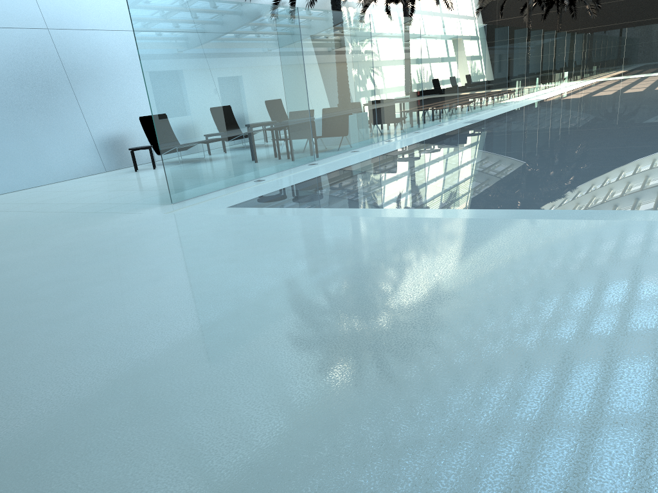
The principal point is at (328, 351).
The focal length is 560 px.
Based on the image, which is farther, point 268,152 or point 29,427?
point 268,152

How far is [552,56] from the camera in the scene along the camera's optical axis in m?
27.3

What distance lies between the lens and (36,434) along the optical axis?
2538 mm

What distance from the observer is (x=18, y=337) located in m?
3.74

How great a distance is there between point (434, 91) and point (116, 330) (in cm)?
1466

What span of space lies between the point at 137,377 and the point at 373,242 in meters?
2.69

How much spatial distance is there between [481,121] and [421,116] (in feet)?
7.51

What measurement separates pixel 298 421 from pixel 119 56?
15.3 m

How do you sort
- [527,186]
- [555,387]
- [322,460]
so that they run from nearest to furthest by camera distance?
[322,460] < [555,387] < [527,186]

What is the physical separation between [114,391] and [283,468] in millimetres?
1197

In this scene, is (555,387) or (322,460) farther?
(555,387)

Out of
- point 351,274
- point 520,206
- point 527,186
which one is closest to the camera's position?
point 351,274

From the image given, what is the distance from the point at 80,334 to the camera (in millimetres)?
3652

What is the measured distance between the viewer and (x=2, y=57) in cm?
1201

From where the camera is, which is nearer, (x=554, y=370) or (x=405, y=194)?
(x=554, y=370)

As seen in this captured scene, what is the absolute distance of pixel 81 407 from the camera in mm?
2733

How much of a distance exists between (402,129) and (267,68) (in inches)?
222

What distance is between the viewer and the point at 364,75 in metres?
12.3

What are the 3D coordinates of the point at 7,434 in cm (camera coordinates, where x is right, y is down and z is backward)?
(-147, 39, -257)

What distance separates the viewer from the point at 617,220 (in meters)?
4.76

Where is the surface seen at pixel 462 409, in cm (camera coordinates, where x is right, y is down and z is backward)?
(56, 25, -235)

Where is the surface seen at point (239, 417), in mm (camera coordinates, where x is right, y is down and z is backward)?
(-397, 297, -2484)

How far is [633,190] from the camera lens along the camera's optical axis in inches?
233
